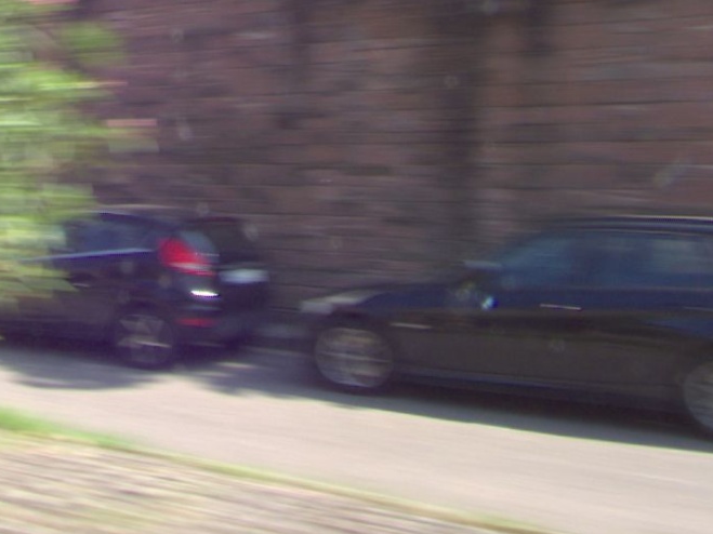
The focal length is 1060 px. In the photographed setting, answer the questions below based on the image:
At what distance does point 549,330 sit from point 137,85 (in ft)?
22.1

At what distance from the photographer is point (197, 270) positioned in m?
9.81

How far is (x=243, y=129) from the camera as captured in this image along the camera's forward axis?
491 inches

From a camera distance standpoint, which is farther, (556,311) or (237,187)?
(237,187)

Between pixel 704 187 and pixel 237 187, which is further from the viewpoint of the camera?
pixel 237 187

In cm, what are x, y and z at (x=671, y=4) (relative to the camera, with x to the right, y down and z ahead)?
(286, -240, 1084)

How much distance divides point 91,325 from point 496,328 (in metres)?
3.85

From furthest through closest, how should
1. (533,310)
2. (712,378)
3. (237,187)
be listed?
(237,187) > (533,310) > (712,378)

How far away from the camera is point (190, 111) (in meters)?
12.7

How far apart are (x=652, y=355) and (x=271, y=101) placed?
19.1ft

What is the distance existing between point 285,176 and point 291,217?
18.4 inches

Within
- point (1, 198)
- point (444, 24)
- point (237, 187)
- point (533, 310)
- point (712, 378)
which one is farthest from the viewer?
point (237, 187)

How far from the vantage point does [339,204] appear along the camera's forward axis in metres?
12.1

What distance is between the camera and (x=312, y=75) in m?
12.1

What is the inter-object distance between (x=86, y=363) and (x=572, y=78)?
5495 mm

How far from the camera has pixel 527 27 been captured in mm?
11286

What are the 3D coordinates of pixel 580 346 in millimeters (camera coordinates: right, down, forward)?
(1474, 509, 8020)

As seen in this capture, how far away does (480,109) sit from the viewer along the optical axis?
1149 cm

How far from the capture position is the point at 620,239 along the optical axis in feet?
27.0

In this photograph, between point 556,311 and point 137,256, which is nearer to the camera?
point 556,311

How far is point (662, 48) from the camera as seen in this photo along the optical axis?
10.9m

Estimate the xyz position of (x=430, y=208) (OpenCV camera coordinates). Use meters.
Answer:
(0.73, -0.61, 11.74)

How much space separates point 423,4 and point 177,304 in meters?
4.32
